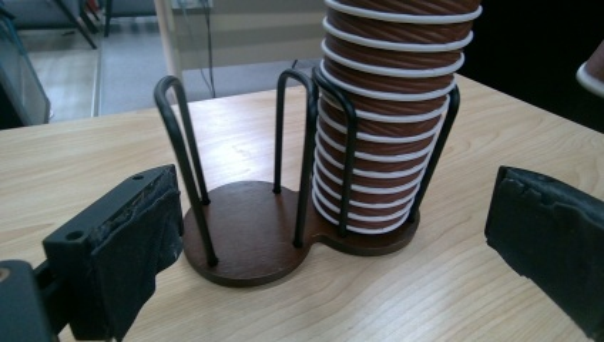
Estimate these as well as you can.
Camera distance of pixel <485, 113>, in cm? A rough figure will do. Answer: around 48 centimeters
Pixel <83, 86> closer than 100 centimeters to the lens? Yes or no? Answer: no
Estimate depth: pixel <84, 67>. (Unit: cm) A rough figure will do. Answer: around 228 centimeters
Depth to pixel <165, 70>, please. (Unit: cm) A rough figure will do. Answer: around 232 centimeters
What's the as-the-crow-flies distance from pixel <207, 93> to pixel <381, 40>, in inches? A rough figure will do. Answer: around 63 inches
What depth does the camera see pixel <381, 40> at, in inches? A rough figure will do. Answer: around 6 inches
